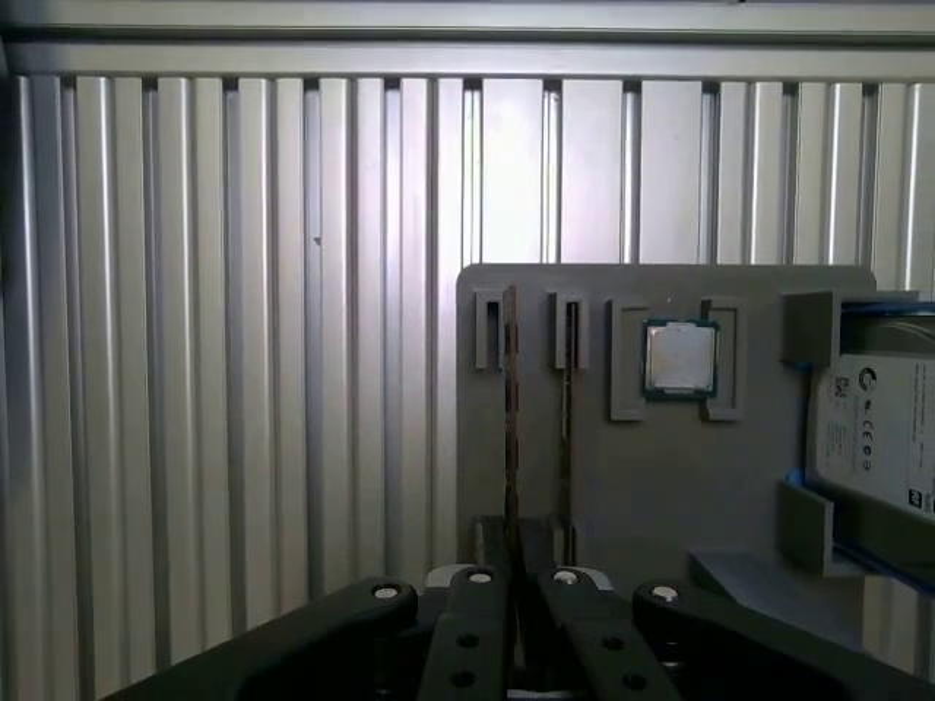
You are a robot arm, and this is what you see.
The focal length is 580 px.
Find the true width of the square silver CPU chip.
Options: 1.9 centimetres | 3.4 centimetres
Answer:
3.4 centimetres
